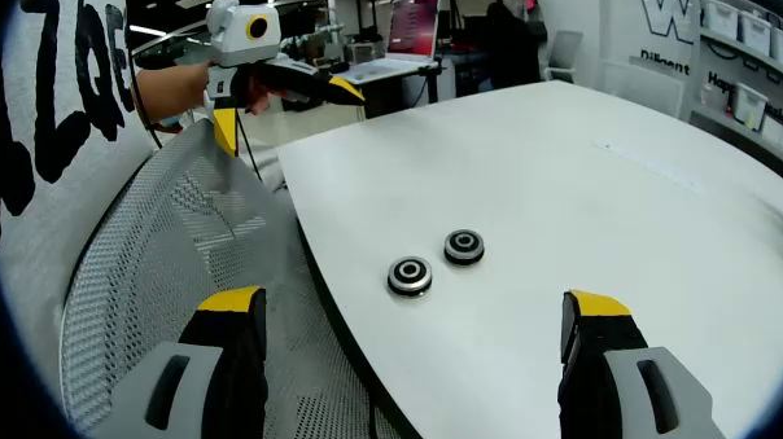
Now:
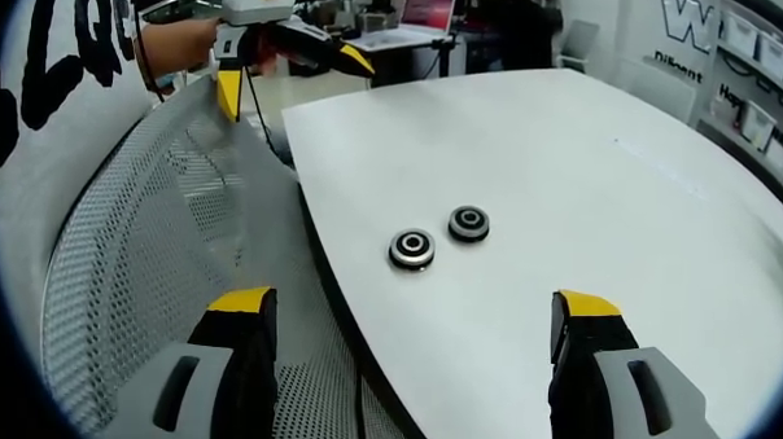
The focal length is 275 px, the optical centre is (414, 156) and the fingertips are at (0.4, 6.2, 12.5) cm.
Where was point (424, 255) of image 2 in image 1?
[422, 280]
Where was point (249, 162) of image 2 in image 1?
[247, 200]
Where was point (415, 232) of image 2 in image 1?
[411, 259]
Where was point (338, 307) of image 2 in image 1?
[342, 334]
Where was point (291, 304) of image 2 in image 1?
[298, 335]
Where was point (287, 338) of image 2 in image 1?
[300, 369]
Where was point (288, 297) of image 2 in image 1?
[294, 327]
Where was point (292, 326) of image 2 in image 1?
[302, 357]
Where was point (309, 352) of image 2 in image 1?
[320, 381]
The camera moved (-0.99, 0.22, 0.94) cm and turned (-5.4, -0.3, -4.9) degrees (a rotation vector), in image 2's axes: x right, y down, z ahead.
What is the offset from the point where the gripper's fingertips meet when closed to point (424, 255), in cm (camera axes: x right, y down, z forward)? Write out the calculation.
Same point in image 1: (422, 280)
Lens distortion: too large to triangulate
Depth ≈ 23.9 cm
Right of the camera ≈ 0.9 cm
Down from the camera ≈ 9.1 cm
Offset = (right, down, depth) − fingertips = (0.9, 9.1, 23.9) − (0.4, 6.2, 12.5) = (0.5, 2.9, 11.4) cm
Between the fingers? no
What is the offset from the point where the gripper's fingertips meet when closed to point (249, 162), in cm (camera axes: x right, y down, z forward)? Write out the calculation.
Same point in image 1: (247, 200)
Lens distortion: too large to triangulate
Depth ≈ 26.5 cm
Right of the camera ≈ -18.3 cm
Down from the camera ≈ 0.7 cm
Offset = (right, down, depth) − fingertips = (-18.3, 0.7, 26.5) − (0.4, 6.2, 12.5) = (-18.7, -5.5, 14.0) cm
Between the fingers? no
